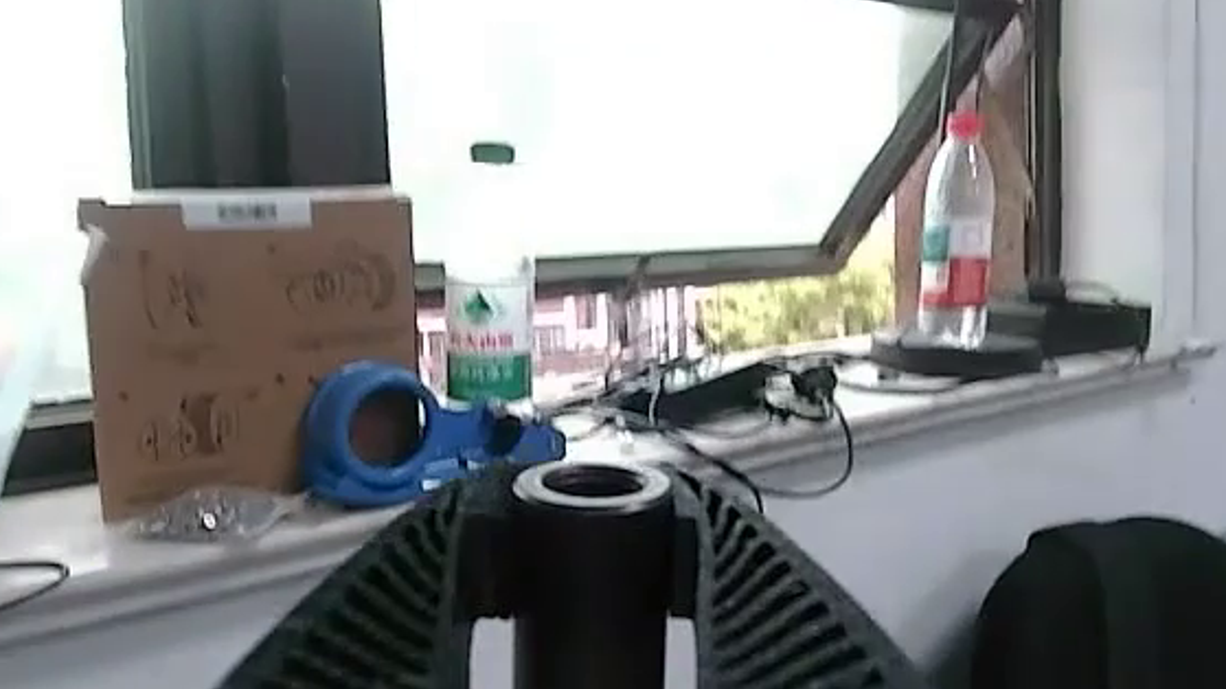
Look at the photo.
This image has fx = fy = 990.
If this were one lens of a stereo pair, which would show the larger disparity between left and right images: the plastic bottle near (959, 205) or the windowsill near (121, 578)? The windowsill.
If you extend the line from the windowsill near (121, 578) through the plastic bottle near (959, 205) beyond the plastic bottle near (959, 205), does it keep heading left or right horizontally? Right.
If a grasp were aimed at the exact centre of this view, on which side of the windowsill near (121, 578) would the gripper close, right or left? Right.
